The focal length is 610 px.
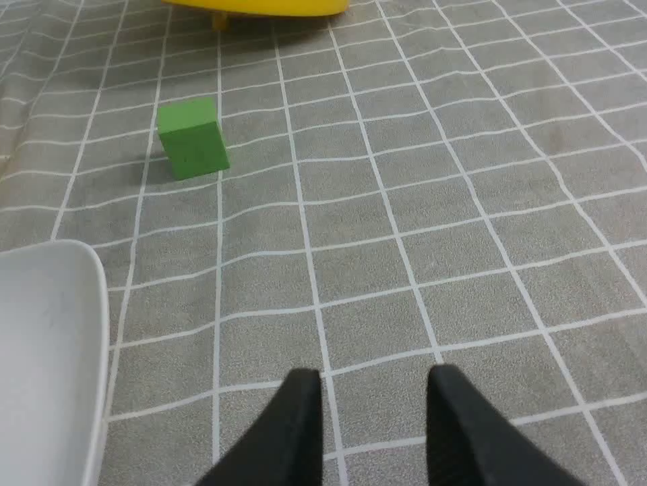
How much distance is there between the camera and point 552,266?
11.92 inches

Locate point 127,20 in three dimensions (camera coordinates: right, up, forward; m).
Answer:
(-0.188, 0.213, 0.593)

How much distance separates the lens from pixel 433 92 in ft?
1.453

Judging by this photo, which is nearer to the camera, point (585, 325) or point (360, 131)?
point (585, 325)

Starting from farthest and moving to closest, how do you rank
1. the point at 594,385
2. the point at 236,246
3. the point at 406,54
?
the point at 406,54 → the point at 236,246 → the point at 594,385

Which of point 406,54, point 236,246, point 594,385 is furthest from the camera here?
point 406,54

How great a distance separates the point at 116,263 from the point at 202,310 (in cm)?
6.6

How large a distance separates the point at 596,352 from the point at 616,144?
16.7cm

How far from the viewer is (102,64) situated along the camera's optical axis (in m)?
0.527

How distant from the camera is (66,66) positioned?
529 mm

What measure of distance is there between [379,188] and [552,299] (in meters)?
0.122

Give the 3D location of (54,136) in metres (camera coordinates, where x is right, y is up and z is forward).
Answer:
(-0.191, 0.076, 0.441)

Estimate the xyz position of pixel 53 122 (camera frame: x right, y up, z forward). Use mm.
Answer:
(-199, 89, 456)

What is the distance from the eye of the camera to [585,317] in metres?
0.278

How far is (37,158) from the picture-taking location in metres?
0.420

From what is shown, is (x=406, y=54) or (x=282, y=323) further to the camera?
(x=406, y=54)

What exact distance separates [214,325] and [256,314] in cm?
2.0

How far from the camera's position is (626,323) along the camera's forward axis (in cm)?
27.3

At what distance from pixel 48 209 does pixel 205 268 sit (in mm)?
122

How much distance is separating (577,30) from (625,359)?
337mm

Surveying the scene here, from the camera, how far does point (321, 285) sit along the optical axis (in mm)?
307

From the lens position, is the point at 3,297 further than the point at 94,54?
No

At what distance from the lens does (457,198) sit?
34.9 centimetres
